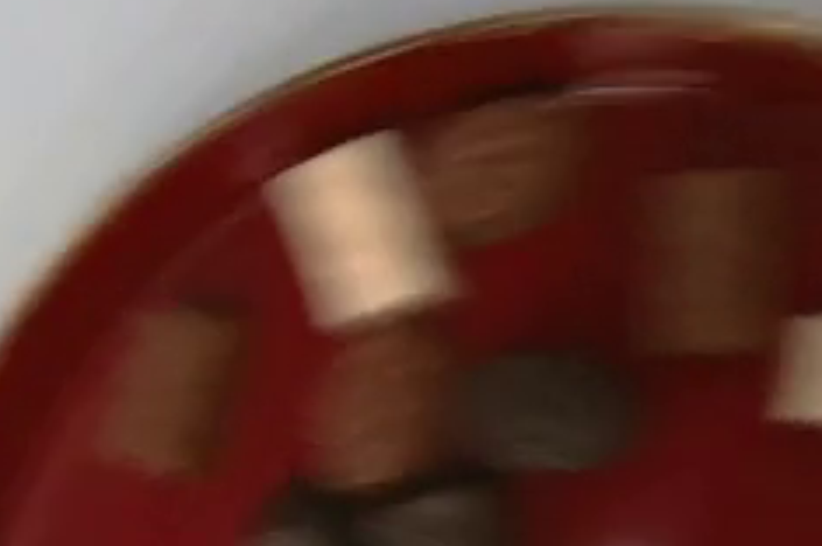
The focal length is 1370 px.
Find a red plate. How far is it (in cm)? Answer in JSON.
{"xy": [774, 533], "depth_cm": 26.9}
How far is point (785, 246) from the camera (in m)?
0.26
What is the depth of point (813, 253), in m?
0.26
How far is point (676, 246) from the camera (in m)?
0.26
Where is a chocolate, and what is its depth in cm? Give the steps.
Position in the image: (533, 411)
Edges: (463, 413), (634, 413)
Size in pixels = 634 - 463 = 171 px
Physical size ≈ 3.4 cm
Distance = focal length * physical size / size in pixels = 1370 * 3.4 / 171 = 27.2 cm
